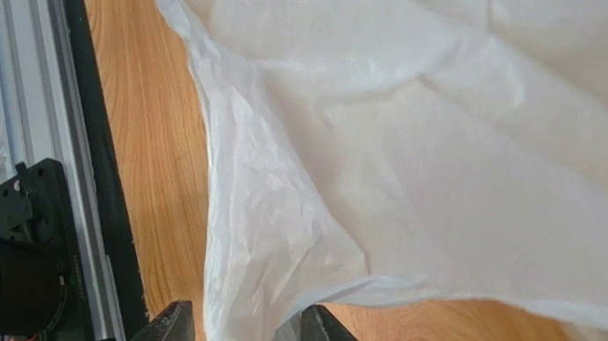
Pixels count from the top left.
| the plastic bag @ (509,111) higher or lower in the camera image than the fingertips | higher |
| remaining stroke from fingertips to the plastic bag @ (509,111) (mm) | 145 |
